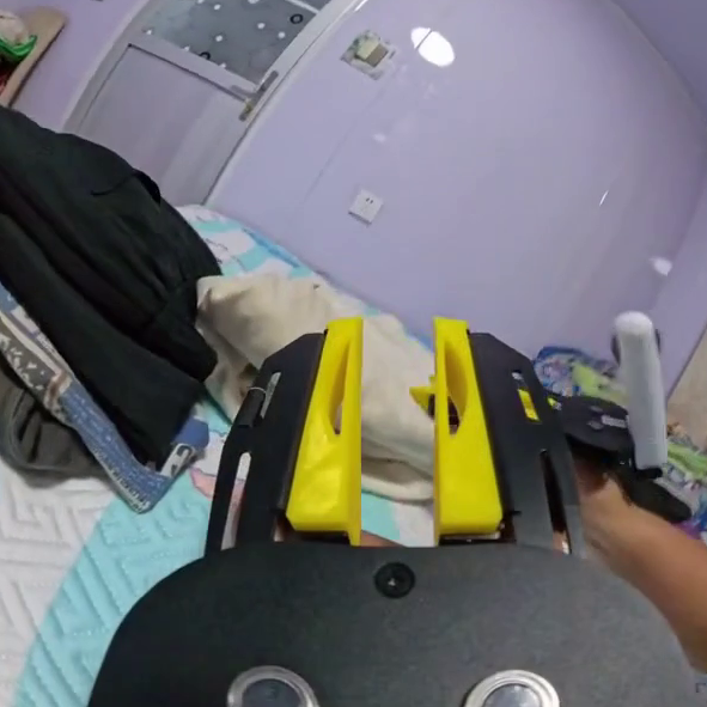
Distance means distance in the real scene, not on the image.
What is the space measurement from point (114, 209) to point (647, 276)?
2.587m

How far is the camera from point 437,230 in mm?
1480

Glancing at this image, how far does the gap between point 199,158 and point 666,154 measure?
287.1cm

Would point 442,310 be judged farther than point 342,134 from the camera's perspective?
Yes

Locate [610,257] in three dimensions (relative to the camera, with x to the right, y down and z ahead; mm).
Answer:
(1539, -554, 1578)

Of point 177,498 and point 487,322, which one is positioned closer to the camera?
point 177,498

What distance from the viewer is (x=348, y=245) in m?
1.484

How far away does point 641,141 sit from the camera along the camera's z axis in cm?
132.1

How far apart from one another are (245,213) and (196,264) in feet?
4.296

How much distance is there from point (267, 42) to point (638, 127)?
2.242 metres

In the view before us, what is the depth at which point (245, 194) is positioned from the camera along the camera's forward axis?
138.4 centimetres

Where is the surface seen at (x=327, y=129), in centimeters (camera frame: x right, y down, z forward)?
(-14.7, -99.1, 130.1)

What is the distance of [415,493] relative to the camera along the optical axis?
1.141ft

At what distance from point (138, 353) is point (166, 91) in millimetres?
1782

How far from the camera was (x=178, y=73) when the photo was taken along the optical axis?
1160 mm

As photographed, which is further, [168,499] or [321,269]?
[321,269]

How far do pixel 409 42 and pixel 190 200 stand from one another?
1287 mm

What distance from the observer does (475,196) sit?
1.433m

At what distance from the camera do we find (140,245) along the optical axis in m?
0.213

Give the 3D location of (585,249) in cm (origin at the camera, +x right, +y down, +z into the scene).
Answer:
(131.5, -57.8, 155.3)

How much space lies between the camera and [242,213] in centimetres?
141.0
